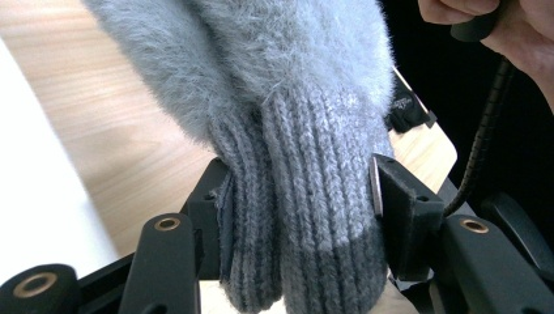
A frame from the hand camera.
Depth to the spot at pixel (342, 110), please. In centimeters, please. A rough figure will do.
Roughly 8 centimeters
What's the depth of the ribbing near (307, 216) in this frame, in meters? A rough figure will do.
Roughly 0.08 meters
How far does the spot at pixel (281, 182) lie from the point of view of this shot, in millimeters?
Roughly 80 millimeters
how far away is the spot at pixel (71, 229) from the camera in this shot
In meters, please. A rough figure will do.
Roughly 0.18 meters
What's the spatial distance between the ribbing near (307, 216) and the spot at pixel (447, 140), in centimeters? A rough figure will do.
Roughly 52 centimeters
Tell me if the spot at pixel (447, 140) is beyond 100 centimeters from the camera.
No
